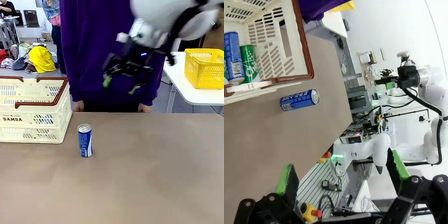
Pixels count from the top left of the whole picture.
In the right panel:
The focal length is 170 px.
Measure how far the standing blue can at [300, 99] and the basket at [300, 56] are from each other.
~181 mm
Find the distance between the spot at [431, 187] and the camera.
~98 mm
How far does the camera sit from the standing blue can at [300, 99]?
~535 mm
